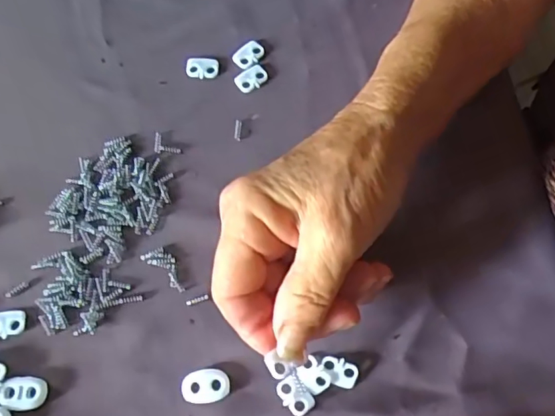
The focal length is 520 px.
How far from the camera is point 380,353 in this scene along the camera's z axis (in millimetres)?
259

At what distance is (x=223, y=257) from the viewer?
8.74 inches

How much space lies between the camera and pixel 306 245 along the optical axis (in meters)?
0.21

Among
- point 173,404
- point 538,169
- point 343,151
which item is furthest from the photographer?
point 538,169

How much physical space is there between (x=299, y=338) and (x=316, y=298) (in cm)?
2.1

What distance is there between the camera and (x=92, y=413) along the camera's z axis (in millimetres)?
255

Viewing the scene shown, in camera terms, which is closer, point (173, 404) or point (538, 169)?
point (173, 404)

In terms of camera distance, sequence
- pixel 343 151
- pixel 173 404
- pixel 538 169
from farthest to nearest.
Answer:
pixel 538 169 → pixel 173 404 → pixel 343 151

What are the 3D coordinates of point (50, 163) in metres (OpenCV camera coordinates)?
(-0.127, -0.025, 0.297)

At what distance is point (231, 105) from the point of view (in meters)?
0.30

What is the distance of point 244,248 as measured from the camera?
21.6 centimetres

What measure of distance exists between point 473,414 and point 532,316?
0.06m

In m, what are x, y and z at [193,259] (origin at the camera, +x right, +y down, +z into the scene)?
(-0.044, 0.027, 0.278)

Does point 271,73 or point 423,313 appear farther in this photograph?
point 271,73

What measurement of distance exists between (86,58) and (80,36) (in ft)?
0.06

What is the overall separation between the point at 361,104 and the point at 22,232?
19.0cm

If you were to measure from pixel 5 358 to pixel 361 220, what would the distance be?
7.47 inches

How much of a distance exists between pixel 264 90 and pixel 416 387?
0.18 meters

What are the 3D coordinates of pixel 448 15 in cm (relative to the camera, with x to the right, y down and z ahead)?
(8.3, -9.4, 25.2)

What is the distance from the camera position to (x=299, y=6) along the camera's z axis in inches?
12.69

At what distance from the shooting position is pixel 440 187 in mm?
280

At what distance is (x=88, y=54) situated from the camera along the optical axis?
0.32m

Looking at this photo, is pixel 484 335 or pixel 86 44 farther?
pixel 86 44
